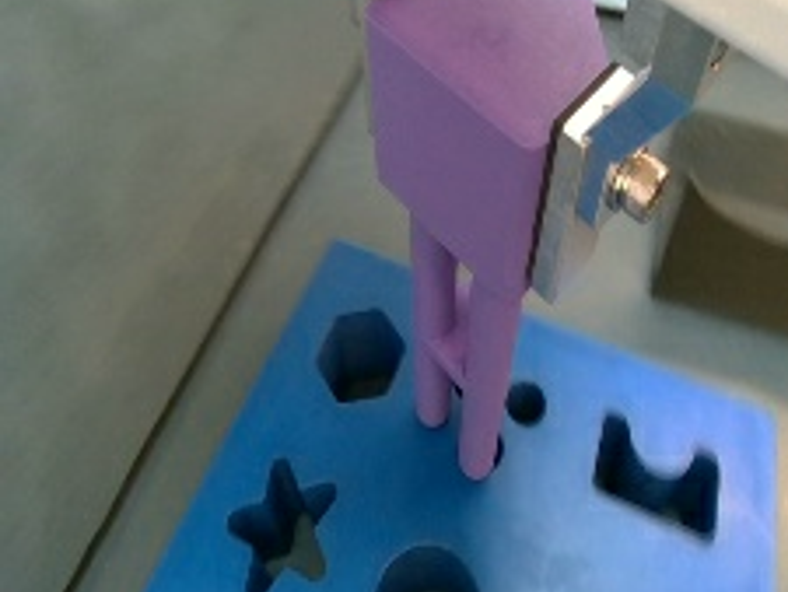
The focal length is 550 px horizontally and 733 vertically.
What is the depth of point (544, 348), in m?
0.26
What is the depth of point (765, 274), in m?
0.30
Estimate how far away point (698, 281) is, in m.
0.32
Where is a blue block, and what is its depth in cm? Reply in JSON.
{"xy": [618, 555], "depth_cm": 21.7}
